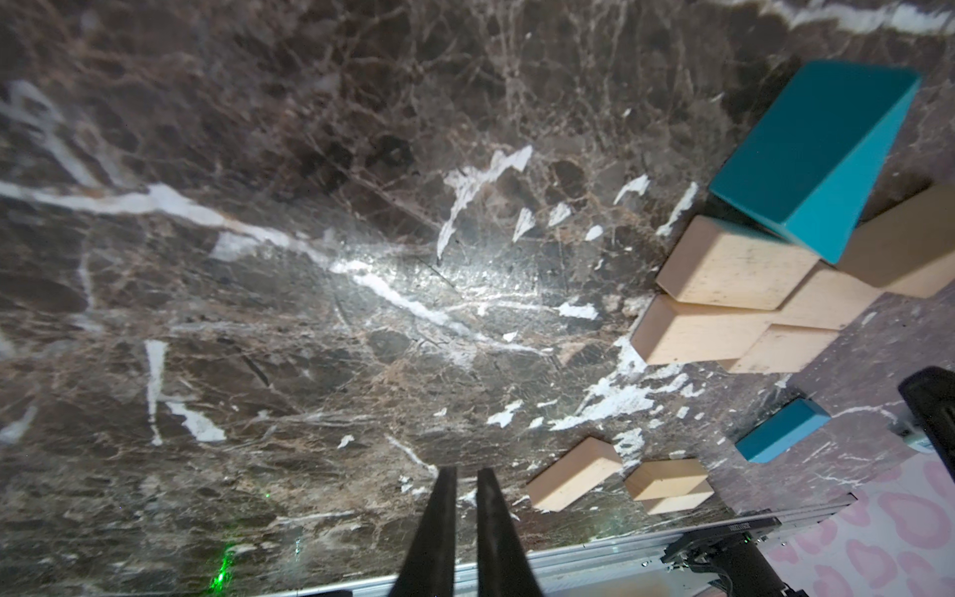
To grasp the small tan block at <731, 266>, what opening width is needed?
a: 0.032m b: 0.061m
a
